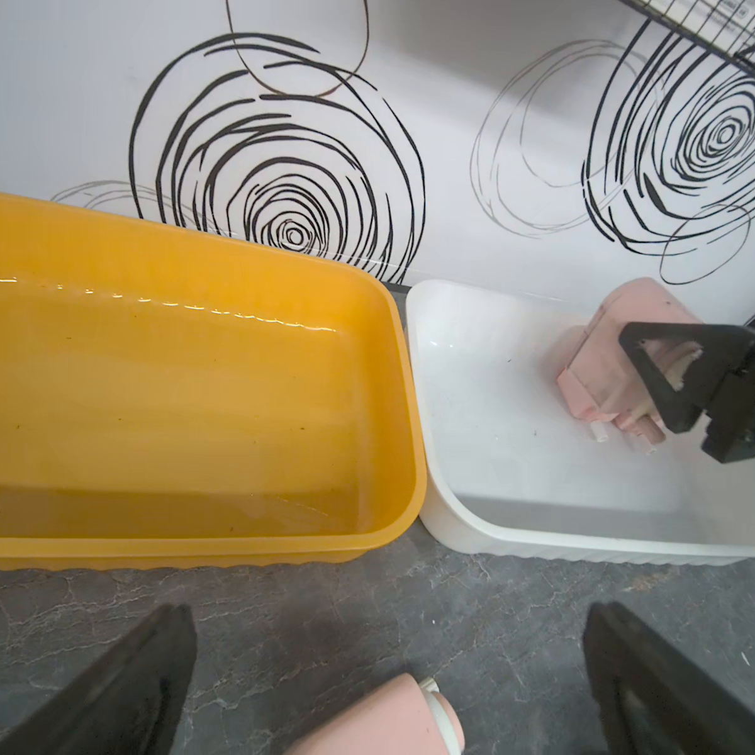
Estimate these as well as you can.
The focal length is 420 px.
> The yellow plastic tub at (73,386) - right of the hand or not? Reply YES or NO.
NO
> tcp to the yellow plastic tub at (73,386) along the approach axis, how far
About 21.3 centimetres, forward only.
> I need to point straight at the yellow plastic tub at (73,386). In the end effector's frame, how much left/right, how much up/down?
Move the gripper 23.0 centimetres to the left and 5.6 centimetres down.
